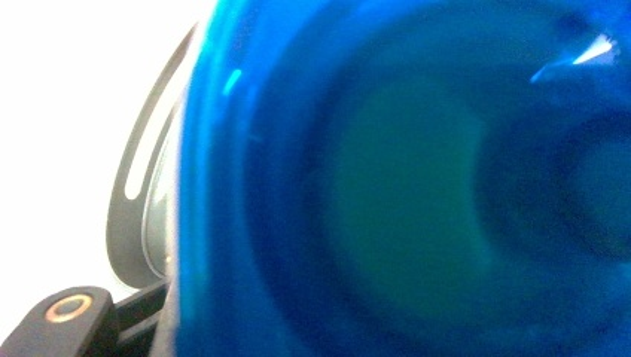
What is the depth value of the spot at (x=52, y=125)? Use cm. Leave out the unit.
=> 21.1
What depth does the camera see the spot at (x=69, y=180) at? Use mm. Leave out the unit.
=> 205
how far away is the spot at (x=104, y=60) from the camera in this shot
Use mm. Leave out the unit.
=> 218
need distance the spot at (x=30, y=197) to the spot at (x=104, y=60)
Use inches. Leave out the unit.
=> 4.0
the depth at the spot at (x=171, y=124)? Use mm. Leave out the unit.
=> 205
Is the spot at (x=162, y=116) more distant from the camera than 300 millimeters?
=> No.
